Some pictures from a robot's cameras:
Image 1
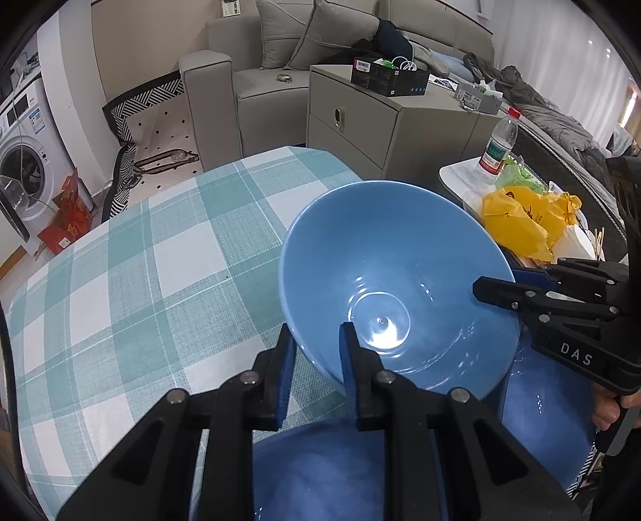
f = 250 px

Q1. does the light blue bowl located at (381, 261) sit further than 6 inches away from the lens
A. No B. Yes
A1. B

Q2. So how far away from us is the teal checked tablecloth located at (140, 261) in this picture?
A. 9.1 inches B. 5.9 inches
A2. A

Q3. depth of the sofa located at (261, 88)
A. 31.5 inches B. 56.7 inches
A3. A

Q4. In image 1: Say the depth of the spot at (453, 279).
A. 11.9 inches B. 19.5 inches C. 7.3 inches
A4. C

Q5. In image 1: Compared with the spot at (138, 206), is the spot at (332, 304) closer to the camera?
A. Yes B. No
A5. A

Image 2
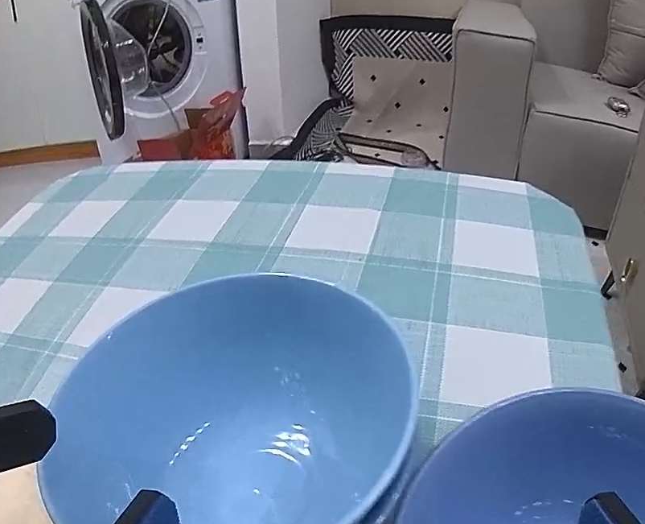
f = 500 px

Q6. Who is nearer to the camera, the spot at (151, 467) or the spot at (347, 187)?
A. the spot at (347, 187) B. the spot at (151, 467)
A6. B

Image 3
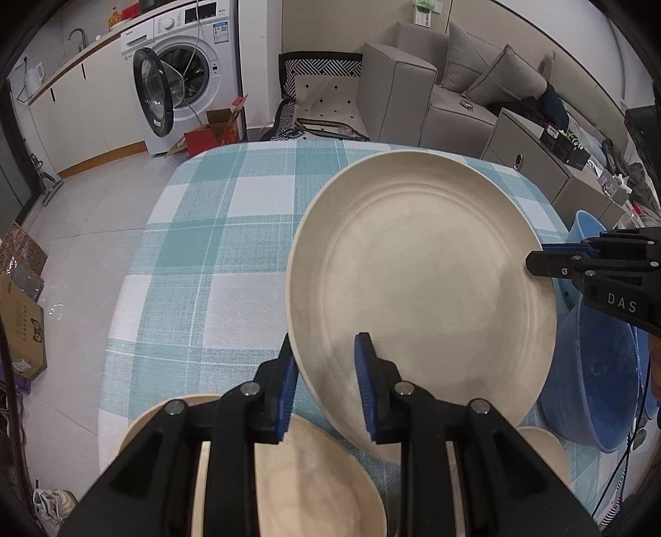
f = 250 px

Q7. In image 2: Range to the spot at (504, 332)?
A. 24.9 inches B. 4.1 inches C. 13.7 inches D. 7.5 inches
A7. C

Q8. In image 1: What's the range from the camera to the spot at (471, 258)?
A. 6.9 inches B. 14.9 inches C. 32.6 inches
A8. A

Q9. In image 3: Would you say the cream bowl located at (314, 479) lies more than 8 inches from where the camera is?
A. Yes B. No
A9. B

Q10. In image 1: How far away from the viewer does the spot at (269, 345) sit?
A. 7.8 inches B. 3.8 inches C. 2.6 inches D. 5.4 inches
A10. A

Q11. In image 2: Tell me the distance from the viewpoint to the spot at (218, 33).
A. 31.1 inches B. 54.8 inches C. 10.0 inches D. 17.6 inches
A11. B

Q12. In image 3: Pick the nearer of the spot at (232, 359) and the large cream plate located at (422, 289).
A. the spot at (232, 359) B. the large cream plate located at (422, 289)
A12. B

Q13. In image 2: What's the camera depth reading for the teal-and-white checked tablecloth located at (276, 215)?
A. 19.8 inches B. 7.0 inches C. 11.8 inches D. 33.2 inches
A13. A

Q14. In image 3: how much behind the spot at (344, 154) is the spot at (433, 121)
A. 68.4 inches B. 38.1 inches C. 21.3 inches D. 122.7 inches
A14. C

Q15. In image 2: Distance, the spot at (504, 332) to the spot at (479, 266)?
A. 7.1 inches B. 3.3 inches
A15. B

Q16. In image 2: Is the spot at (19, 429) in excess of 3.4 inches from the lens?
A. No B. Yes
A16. B

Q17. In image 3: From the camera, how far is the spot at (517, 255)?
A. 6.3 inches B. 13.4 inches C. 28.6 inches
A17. A

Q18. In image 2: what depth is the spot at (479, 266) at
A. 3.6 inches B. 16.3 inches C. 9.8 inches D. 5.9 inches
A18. B

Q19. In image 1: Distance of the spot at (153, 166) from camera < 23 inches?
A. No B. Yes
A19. A

